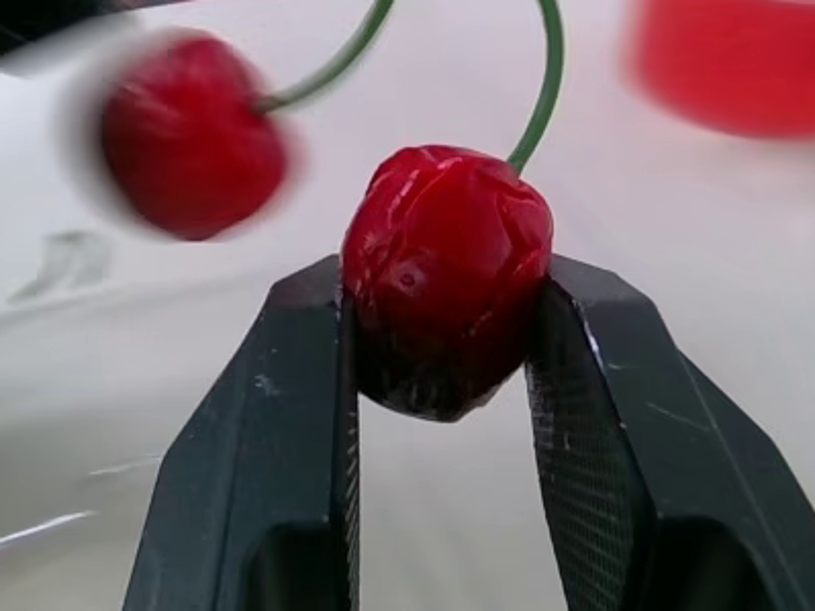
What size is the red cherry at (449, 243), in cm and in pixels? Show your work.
Physical span: about 2.9 cm
Edges: (404, 412), (474, 151)
Apparent span = sqrt((474 - 404)^2 + (412 - 151)^2) = 270 px
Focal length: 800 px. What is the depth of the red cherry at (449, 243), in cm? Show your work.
Distance = focal length * physical span / apparent span = 800 * 2.9 / 270 = 8.6 cm
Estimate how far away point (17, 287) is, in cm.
40.4
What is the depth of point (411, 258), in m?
0.082
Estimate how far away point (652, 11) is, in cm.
50.4
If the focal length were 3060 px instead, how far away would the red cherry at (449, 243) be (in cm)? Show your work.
Distance = focal length * physical span / apparent span = 3060 * 2.9 / 270 = 32.9 cm
